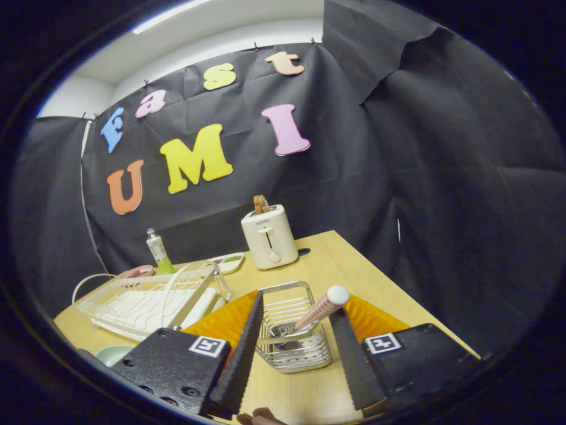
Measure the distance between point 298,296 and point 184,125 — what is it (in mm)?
998

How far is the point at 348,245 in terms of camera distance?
0.485 m

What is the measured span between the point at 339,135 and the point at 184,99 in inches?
34.77

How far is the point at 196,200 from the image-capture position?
0.806 meters

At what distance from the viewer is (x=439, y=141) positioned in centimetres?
37.5

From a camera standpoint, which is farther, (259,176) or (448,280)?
(259,176)

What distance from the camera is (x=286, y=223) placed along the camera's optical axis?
48.6cm

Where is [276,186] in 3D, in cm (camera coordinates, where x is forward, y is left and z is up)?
(80.5, 3.0, 12.8)

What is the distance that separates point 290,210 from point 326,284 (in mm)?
519

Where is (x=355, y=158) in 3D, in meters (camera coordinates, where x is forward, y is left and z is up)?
(0.776, -0.322, 0.280)

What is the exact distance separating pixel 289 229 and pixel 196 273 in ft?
0.864

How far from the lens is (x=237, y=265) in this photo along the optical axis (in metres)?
0.538

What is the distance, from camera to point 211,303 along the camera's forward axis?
32.4cm

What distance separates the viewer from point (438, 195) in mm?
456

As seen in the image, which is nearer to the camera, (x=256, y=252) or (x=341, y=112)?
(x=256, y=252)

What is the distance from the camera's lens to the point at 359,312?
9.8cm

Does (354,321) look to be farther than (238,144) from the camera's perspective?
No
